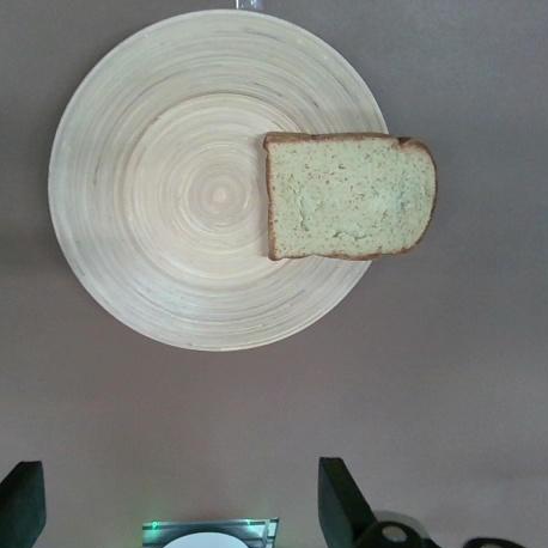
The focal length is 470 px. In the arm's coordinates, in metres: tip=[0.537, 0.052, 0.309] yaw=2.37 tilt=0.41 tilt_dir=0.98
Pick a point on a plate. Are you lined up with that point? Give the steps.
Plate: pixel (159, 198)
Spot straight below the gripper: (174, 205)
Error right in the picture ~ -0.013 m
Error up in the picture ~ 0.009 m
Picture right, in the arm's axes = (cos(yaw), sin(yaw)) = (cos(2.37), sin(2.37)) = (-0.717, 0.697)
Picture up, in the arm's axes = (-sin(yaw), cos(yaw)) = (-0.697, -0.717)
Move = error right * picture right + error up * picture up = -0.013 * (-0.717, 0.697) + 0.009 * (-0.697, -0.717) = (0.003, -0.016) m
New position = tip + move = (0.537, 0.052) + (0.003, -0.016) = (0.540, 0.036) m
Length of the move = sqrt(0.003**2 + (-0.016)**2) = 0.016 m
Lined up (within 0.02 m)? 0.016 < 0.02, so yes
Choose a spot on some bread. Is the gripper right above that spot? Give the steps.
Bread: pixel (351, 196)
Spot straight below the gripper: (174, 205)
Error right in the picture ~ 0.155 m
Error up in the picture ~ 0.014 m
Picture right, in the arm's axes = (cos(yaw), sin(yaw)) = (cos(2.37), sin(2.37)) = (-0.717, 0.697)
Picture up, in the arm's axes = (-sin(yaw), cos(yaw)) = (-0.697, -0.717)
Move = error right * picture right + error up * picture up = 0.155 * (-0.717, 0.697) + 0.014 * (-0.697, -0.717) = (-0.121, 0.098) m
New position = tip + move = (0.537, 0.052) + (-0.121, 0.098) = (0.416, 0.150) m
Length of the move = sqrt((-0.121)**2 + 0.098**2) = 0.156 m
Lined up (within 0.02 m)? 0.156 >= 0.02, so no
